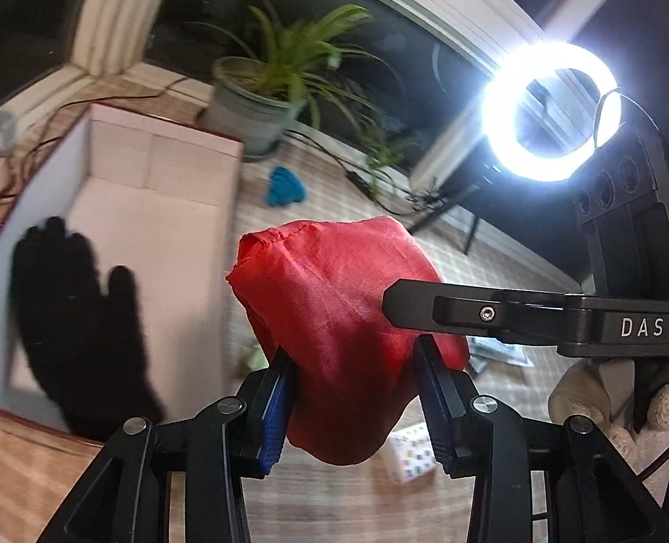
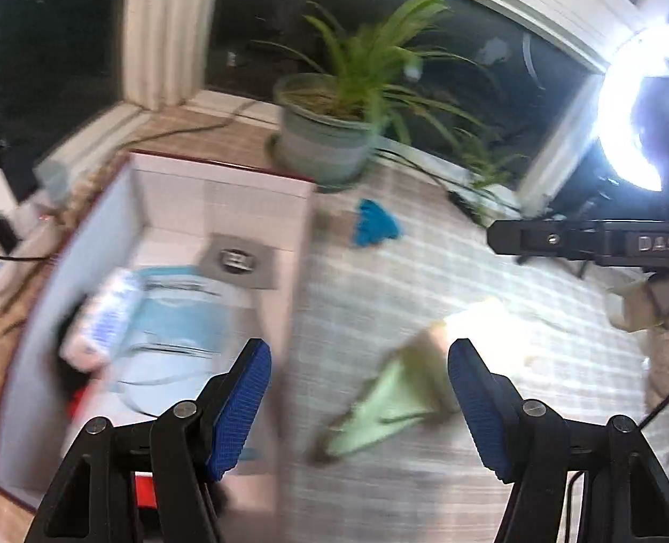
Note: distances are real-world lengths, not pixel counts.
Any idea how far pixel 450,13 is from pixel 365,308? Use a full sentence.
The real-world distance between pixel 450,13 and pixel 365,308 is approximately 432 millimeters.
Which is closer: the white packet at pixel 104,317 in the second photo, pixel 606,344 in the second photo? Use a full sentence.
Depth-wise, of the white packet at pixel 104,317 in the second photo and pixel 606,344 in the second photo, the nearer is the white packet at pixel 104,317 in the second photo.
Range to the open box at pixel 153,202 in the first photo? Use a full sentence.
The camera's distance to the open box at pixel 153,202 in the first photo comes out to 335 millimeters.
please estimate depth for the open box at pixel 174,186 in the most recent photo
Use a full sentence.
From the lens, the open box at pixel 174,186 in the most recent photo is about 297 millimeters away.
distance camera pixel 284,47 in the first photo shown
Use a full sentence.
Pixel 284,47 in the first photo shown sits 378 millimeters from the camera.
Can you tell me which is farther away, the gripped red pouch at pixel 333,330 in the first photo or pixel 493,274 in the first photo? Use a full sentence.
In terms of distance to the camera, between the gripped red pouch at pixel 333,330 in the first photo and pixel 493,274 in the first photo the larger belongs to pixel 493,274 in the first photo.
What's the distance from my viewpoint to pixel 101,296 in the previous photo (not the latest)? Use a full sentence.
The photo places pixel 101,296 in the previous photo (not the latest) at a depth of 237 millimeters.
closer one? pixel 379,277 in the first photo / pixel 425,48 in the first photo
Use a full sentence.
Of pixel 379,277 in the first photo and pixel 425,48 in the first photo, the one in front from the camera's view is pixel 379,277 in the first photo.
